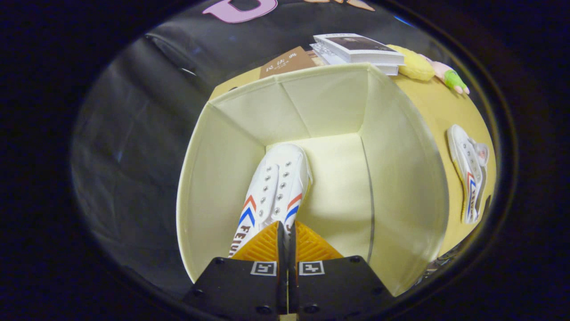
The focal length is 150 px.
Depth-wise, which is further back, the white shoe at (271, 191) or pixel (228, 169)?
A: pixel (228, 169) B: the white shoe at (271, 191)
A
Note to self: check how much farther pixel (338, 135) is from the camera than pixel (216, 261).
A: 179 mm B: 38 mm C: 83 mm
A
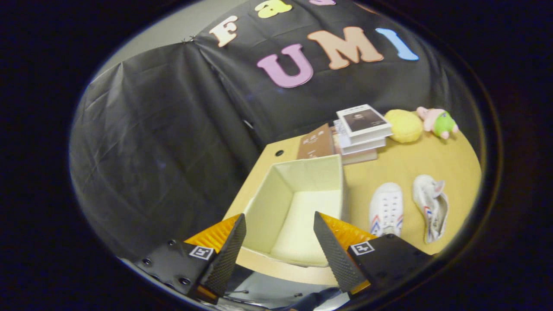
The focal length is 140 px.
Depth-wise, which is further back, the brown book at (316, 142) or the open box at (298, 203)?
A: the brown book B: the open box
A
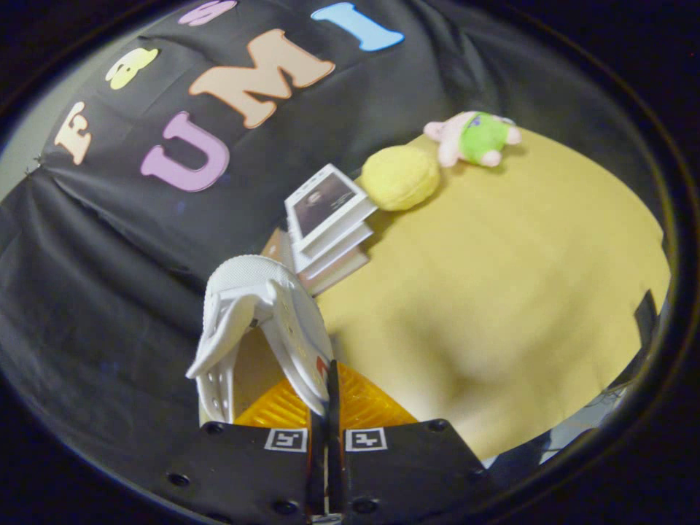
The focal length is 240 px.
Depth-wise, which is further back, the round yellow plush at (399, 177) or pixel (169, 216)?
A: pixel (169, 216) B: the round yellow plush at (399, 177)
A
